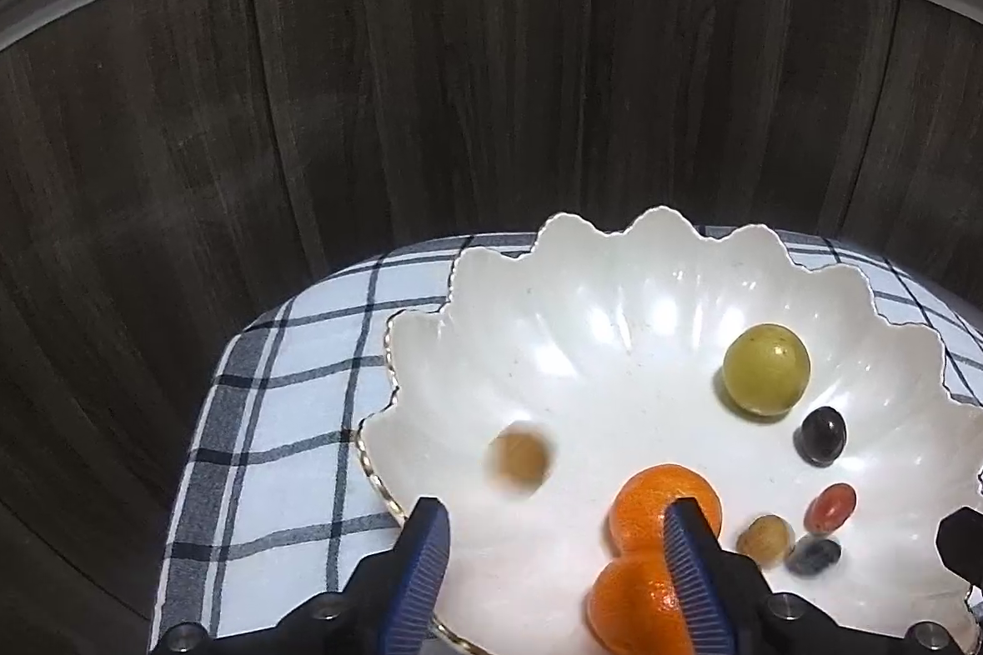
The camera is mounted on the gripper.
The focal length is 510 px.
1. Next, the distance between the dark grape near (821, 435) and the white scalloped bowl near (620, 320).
approximately 13 centimeters
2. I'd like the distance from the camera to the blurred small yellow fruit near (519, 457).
approximately 23 centimeters
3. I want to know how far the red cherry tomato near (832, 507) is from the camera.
approximately 21 centimeters
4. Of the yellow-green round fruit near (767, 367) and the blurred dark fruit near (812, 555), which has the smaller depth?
the blurred dark fruit
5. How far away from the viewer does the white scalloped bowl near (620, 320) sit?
approximately 29 centimeters
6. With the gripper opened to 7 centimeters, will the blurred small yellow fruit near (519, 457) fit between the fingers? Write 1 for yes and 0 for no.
1
